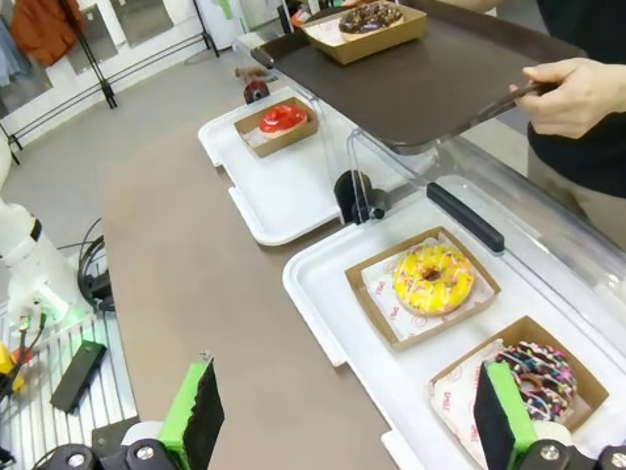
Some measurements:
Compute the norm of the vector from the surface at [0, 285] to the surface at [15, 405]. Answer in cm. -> About 181.6 cm
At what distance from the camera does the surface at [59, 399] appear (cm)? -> About 75.0 cm
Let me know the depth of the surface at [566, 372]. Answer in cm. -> About 40.4 cm
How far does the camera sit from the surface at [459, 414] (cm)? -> About 44.0 cm
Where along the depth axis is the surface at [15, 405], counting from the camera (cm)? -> About 78.0 cm
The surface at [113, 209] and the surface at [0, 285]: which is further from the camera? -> The surface at [0, 285]
